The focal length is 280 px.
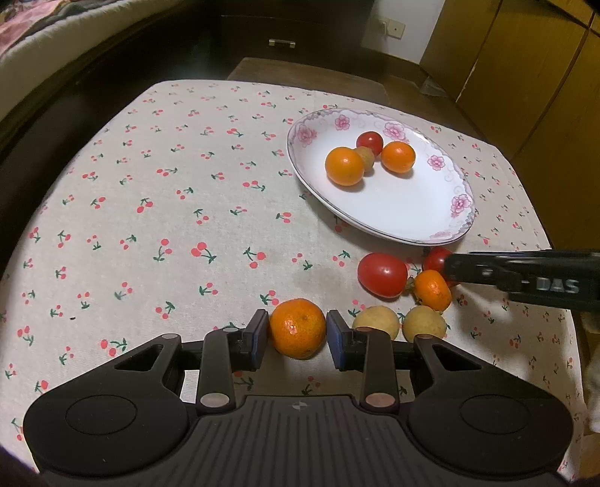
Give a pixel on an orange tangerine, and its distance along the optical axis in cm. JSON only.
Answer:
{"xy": [298, 328], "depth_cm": 14.1}

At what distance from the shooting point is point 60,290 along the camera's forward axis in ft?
0.488

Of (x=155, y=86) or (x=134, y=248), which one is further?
(x=155, y=86)

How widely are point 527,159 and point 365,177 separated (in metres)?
0.764

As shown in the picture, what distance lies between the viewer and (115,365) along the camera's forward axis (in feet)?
0.222

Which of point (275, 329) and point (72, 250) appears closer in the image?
point (275, 329)

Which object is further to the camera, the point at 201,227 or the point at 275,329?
the point at 201,227

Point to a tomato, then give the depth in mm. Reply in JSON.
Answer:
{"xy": [383, 274], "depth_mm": 183}

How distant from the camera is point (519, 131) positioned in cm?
63.0

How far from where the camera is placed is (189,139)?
0.852 feet

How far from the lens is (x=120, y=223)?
19.0 centimetres

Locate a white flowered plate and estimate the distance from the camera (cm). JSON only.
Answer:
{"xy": [409, 221], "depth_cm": 24.0}

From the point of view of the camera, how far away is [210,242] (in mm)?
199

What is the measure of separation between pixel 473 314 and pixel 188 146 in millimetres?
311

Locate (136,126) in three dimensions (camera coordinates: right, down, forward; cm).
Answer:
(-18.8, -14.6, 26.0)

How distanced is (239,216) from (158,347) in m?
0.142

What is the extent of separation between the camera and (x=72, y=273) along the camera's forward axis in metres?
0.158

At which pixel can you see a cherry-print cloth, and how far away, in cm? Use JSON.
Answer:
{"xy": [169, 210], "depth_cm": 20.6}

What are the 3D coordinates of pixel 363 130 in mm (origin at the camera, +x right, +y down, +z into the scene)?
(74, -140, 295)

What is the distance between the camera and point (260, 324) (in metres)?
0.128

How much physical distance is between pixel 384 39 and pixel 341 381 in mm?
1542
